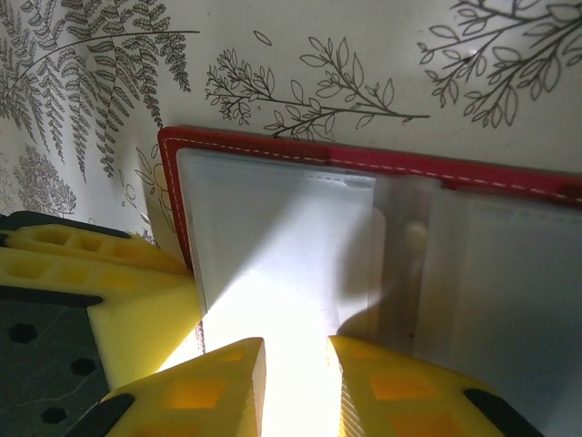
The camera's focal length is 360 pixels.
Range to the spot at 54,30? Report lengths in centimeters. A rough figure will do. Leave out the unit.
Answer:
13
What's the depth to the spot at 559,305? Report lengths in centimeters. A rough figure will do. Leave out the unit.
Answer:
7
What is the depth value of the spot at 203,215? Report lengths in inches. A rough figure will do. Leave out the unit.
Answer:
4
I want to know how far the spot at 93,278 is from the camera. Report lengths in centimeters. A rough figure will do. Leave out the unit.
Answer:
10
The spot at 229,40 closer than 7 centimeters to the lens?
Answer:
No
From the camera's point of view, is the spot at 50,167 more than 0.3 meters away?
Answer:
No
